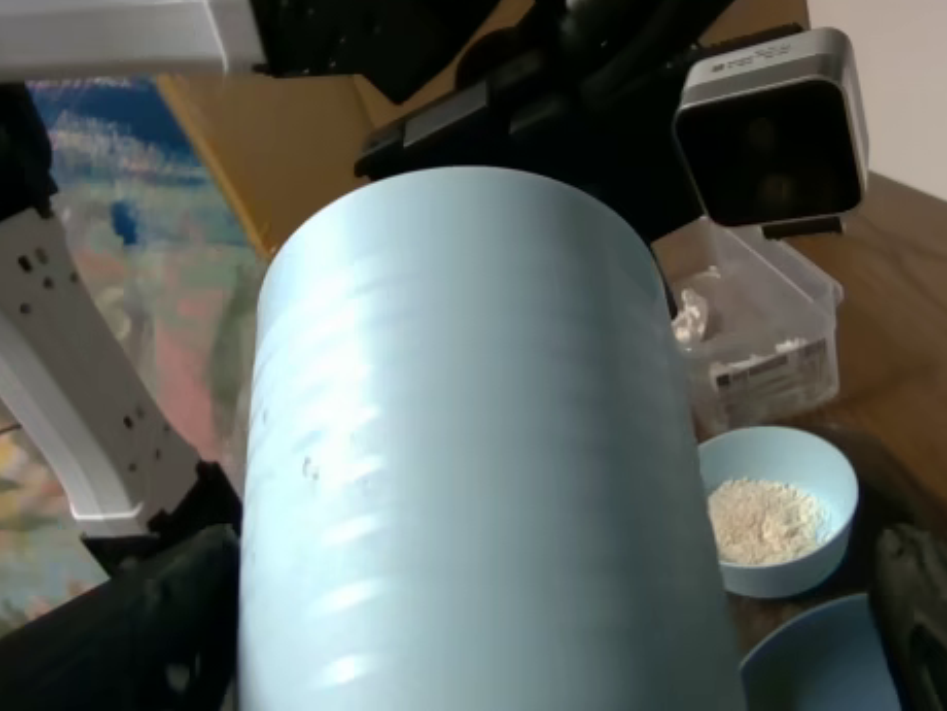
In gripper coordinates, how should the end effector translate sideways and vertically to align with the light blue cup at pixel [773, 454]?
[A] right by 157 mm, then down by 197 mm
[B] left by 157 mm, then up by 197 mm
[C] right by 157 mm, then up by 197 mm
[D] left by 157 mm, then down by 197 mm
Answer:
A
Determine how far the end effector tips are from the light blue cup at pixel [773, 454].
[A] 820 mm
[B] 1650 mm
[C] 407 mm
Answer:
C
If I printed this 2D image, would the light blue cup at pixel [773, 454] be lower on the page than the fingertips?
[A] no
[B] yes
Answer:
A
